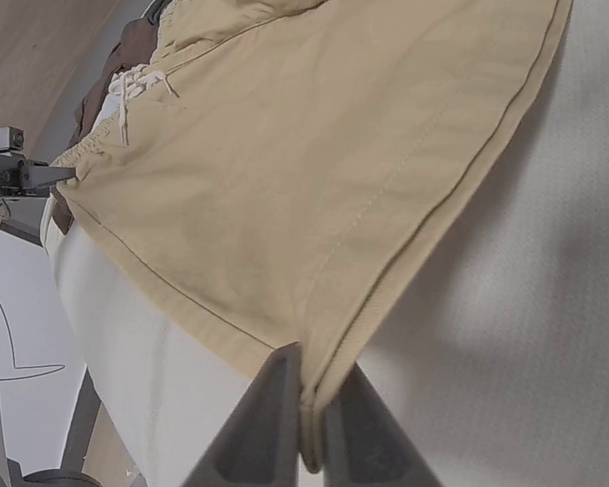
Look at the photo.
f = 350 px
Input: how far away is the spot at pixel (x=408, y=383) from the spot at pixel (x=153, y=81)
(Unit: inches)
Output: 15.5 inches
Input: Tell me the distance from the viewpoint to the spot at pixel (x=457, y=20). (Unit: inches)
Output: 5.3 inches
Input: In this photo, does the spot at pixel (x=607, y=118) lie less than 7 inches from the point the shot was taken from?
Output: yes
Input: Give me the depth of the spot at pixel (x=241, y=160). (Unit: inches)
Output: 8.8 inches
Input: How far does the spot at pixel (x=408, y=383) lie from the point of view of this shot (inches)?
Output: 5.1 inches
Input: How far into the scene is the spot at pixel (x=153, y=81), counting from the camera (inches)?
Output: 14.0 inches
